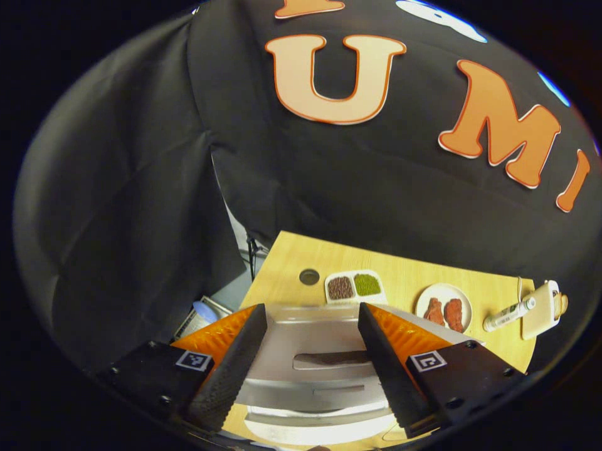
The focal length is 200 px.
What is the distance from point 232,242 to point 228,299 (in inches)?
17.63

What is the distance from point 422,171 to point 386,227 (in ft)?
0.823

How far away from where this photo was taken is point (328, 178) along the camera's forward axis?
578 mm

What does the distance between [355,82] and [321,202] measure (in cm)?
43.3

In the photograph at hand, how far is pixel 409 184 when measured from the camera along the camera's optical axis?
1.512 feet

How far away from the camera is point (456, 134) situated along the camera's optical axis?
29.9 cm

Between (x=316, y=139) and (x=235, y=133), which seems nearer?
(x=316, y=139)

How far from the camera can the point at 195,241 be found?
0.773 metres

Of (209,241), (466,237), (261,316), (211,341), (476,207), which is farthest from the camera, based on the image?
(209,241)

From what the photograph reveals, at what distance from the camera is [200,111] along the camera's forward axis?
21.63 inches

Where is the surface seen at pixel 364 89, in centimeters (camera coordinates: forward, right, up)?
(33.4, 13.6, 34.9)

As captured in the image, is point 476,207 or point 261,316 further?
point 476,207

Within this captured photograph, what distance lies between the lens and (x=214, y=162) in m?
0.734

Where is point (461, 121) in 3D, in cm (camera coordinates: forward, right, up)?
(26.9, 34.1, 26.1)

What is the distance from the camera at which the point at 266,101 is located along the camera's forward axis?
1.613 feet

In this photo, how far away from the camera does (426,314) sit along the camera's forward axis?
0.412 meters

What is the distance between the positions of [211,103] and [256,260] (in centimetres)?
112.9

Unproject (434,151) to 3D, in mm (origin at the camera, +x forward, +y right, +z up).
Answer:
(362, 309, 200)

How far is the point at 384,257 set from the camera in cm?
60.5

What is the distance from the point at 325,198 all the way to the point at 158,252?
0.606m

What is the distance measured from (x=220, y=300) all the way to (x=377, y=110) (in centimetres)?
133.1

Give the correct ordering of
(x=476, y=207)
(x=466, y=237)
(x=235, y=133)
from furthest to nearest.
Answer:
(x=235, y=133) → (x=466, y=237) → (x=476, y=207)
